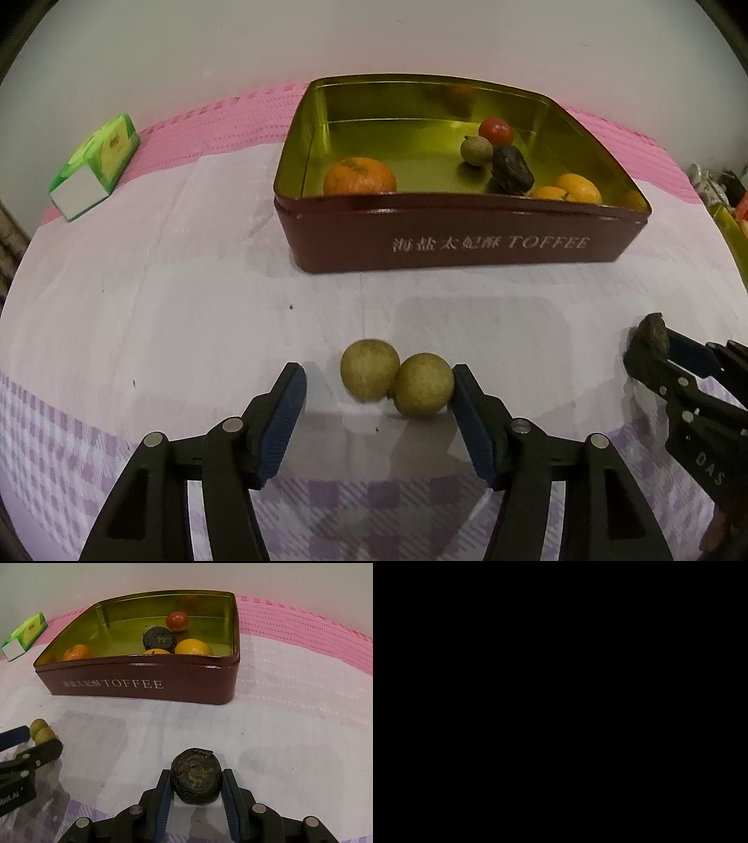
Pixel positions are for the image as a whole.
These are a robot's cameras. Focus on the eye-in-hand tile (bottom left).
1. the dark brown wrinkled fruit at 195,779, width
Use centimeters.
about 3.2 centimeters
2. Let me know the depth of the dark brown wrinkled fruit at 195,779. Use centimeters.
about 10.8 centimeters
